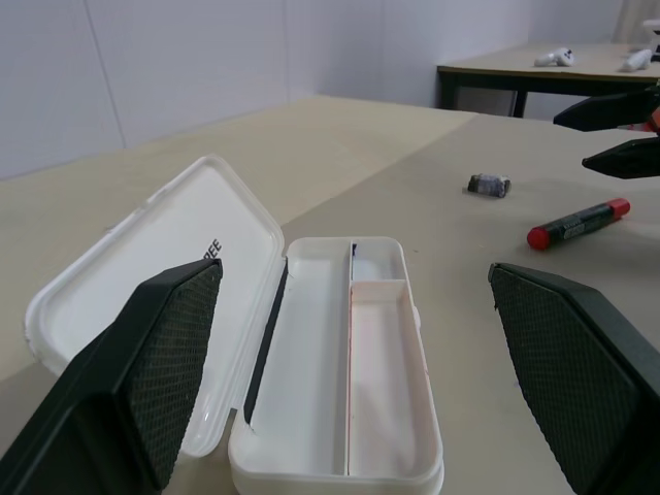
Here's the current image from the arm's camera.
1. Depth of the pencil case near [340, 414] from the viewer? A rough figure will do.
approx. 0.19 m
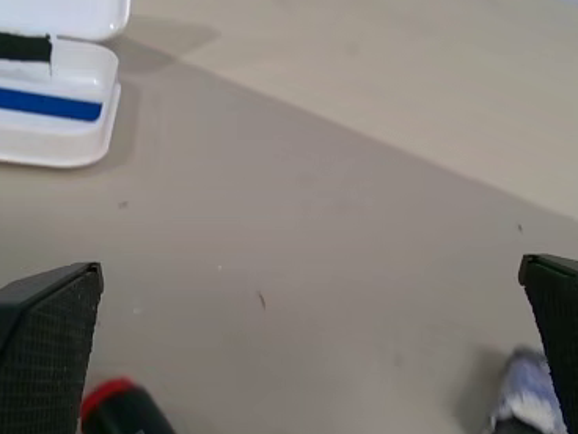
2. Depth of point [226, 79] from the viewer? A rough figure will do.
approx. 0.34 m
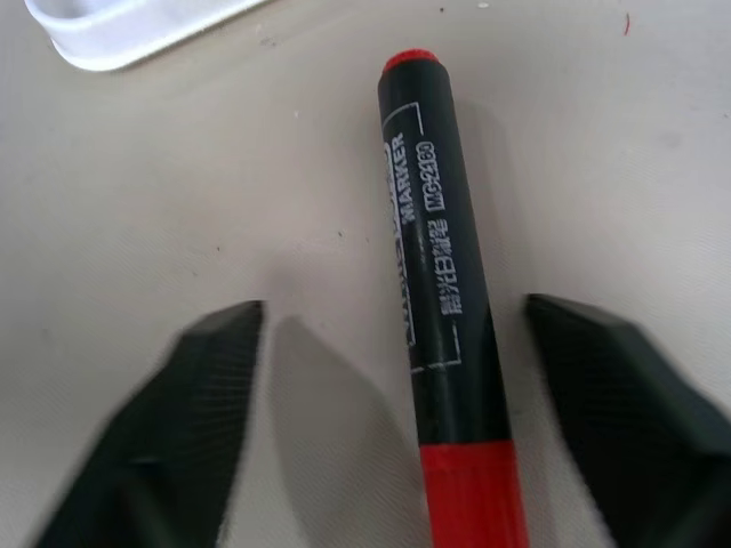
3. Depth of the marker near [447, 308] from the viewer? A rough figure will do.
approx. 0.09 m
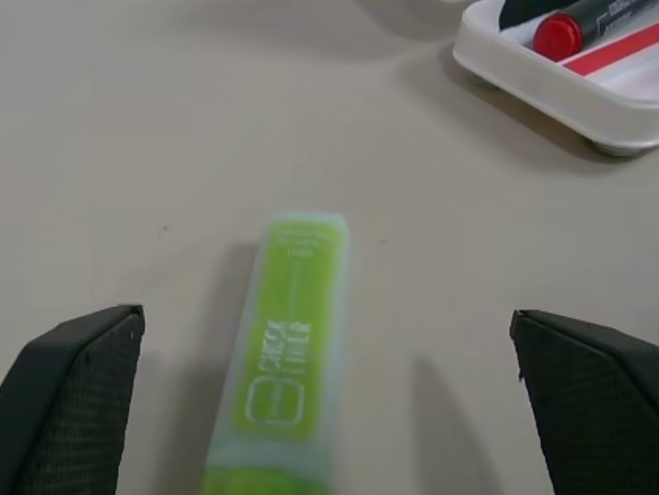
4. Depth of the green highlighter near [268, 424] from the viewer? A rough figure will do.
approx. 0.11 m
